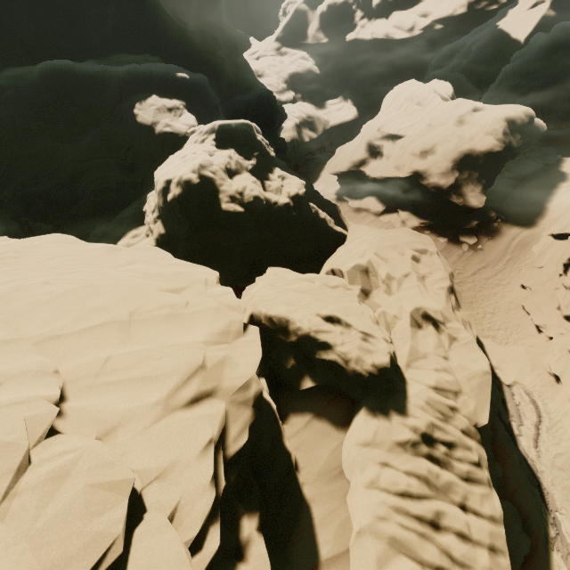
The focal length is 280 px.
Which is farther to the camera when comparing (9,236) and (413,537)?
(9,236)

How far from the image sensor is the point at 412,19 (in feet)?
113

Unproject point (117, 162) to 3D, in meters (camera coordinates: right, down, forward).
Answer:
(-11.21, -8.18, 19.03)

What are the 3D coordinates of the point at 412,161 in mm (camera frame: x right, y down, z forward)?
(10559, -10191, 23547)

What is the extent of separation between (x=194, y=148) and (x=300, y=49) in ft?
158

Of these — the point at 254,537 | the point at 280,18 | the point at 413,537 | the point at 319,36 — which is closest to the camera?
the point at 254,537

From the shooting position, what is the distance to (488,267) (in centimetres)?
2003

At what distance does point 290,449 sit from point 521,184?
99.1ft

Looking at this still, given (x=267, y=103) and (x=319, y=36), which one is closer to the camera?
(x=267, y=103)

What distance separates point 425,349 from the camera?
11781 millimetres

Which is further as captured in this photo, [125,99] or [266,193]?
[125,99]

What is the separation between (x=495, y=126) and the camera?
2316 cm

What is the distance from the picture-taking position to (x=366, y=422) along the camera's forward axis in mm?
9500

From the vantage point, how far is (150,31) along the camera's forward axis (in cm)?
2670

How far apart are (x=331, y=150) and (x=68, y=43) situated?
31.6 metres

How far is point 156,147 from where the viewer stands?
60.5ft

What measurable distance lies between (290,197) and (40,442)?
14570 millimetres

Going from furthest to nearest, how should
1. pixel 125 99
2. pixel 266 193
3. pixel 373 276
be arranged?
pixel 125 99 → pixel 266 193 → pixel 373 276

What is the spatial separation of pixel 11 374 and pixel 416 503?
11005 mm

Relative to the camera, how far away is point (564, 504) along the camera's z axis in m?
11.0

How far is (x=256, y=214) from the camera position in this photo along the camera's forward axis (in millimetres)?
14773

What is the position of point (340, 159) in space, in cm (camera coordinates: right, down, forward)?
(576, -1295, 2948)

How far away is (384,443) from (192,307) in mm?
7510
